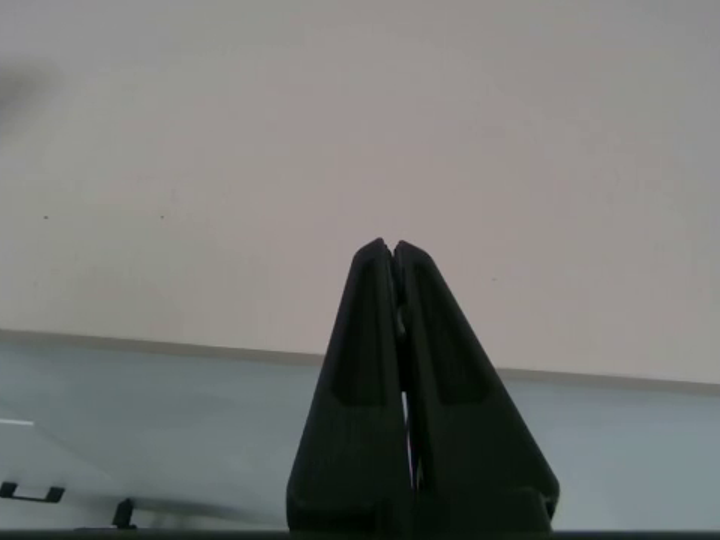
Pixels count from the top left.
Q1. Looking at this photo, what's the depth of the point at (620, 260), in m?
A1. 0.343 meters

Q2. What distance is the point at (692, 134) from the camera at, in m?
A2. 0.430 meters

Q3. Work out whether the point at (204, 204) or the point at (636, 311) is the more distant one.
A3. The point at (204, 204)

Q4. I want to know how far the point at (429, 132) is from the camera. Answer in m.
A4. 0.435 meters

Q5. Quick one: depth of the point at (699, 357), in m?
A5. 0.294 meters

